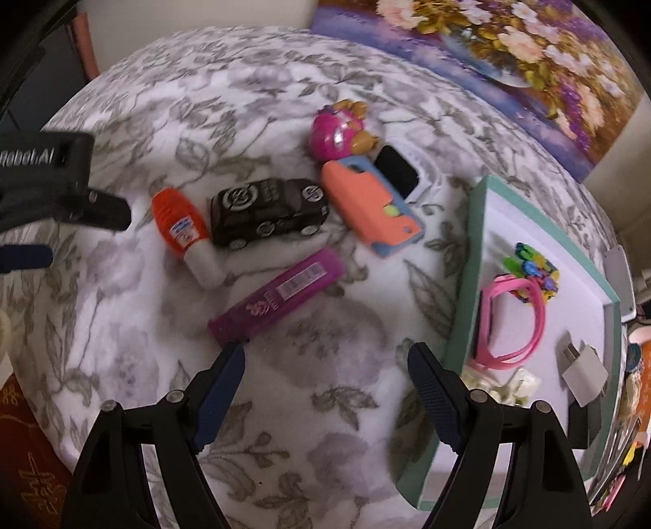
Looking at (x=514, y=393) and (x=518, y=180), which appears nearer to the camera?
(x=514, y=393)

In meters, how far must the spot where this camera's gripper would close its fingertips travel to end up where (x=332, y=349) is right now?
0.003

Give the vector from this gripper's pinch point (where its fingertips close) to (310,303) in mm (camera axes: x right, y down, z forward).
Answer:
(-9, -23, 9)

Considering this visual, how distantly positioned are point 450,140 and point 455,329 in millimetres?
185

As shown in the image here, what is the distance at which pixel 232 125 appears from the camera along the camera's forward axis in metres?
0.18

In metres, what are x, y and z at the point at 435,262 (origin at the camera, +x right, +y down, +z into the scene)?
(0.074, -0.011, 0.156)

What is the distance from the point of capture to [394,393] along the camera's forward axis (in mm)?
126

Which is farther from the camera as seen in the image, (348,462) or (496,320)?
(496,320)

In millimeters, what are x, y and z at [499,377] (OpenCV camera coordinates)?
(121, 67, 131)

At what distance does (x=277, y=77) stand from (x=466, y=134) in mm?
225

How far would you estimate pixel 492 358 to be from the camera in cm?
11.5

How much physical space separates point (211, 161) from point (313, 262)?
119 millimetres

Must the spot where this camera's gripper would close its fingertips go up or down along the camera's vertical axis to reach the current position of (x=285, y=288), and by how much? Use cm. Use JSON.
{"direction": "up", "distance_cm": 3.2}

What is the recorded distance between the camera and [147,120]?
0.584 feet

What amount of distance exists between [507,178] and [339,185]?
0.20 meters

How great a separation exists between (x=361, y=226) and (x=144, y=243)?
0.14 m

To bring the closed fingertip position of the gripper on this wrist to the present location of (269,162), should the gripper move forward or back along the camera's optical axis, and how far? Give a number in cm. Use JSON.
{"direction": "forward", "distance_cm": 3.8}

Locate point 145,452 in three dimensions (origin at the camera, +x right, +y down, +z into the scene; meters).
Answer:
(-0.108, 0.104, 0.093)

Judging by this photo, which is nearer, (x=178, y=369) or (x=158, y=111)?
(x=178, y=369)

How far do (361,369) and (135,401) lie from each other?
0.448 ft

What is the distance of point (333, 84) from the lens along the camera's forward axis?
21.4cm

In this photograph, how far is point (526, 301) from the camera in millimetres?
147

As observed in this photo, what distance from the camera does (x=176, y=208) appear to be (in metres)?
0.13

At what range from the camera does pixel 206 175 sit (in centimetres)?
15.9

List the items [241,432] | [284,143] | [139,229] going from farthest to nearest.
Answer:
[284,143]
[139,229]
[241,432]

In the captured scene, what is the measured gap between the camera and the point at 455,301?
14.9 cm

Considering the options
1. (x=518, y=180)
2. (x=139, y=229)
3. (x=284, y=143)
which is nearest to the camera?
(x=139, y=229)
